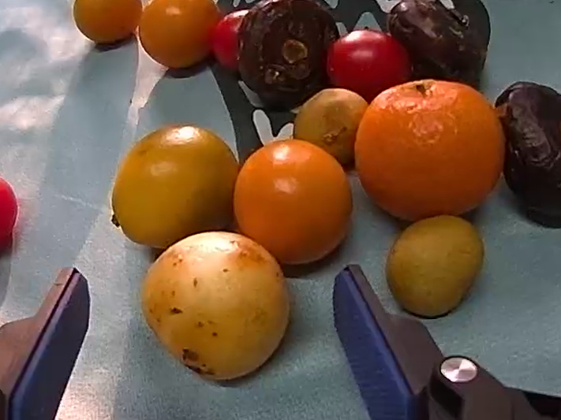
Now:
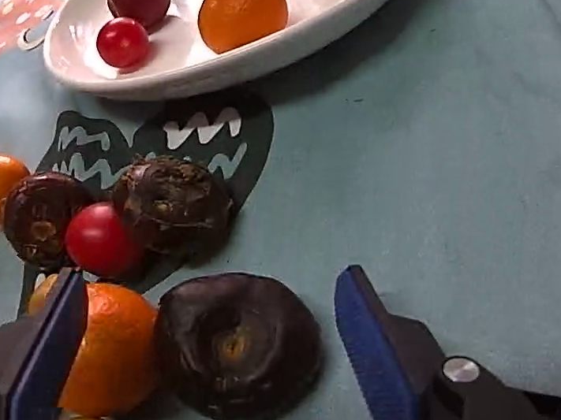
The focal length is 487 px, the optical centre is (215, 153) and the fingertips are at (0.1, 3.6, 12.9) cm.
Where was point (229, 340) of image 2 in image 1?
out of view
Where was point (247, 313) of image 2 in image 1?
out of view
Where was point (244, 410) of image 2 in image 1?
out of view
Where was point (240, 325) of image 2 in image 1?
out of view
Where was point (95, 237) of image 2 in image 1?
[367, 59]
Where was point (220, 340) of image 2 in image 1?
out of view
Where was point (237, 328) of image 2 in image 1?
out of view
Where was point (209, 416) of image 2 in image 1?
[527, 216]
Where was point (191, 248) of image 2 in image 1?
[470, 76]
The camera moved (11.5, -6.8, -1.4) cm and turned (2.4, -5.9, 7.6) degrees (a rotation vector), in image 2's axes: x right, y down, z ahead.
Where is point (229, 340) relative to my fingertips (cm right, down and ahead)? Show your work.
In image 1: out of view, so can't triangulate
Estimated depth ≈ 12.4 cm
Right of the camera ≈ 0.4 cm
Down from the camera ≈ 5.1 cm
Offset = (right, down, depth) - fingertips = (0.4, 5.1, 12.4) - (0.1, 3.6, 12.9) = (0.3, 1.5, -0.5) cm
Between the fingers? maybe
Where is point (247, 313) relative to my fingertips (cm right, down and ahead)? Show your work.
In image 1: out of view, so can't triangulate
Estimated depth ≈ 12.8 cm
Right of the camera ≈ 0.9 cm
Down from the camera ≈ 4.4 cm
Offset = (right, down, depth) - fingertips = (0.9, 4.4, 12.8) - (0.1, 3.6, 12.9) = (0.8, 0.8, -0.1) cm
Between the fingers? yes
